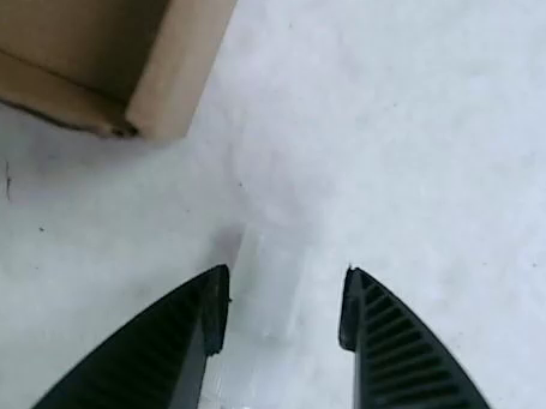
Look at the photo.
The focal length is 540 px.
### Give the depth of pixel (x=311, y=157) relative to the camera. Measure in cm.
14.0 centimeters.

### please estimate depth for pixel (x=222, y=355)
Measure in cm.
14.4 centimeters.

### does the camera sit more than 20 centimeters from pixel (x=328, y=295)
No.

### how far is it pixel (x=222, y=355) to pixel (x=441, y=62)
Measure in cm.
9.5 centimeters.

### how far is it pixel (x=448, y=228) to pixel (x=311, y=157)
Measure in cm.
4.1 centimeters.

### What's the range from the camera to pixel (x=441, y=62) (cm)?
14.0 centimeters.

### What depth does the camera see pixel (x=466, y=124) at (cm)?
14.1 centimeters.

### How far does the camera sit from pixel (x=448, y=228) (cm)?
14.2 centimeters.

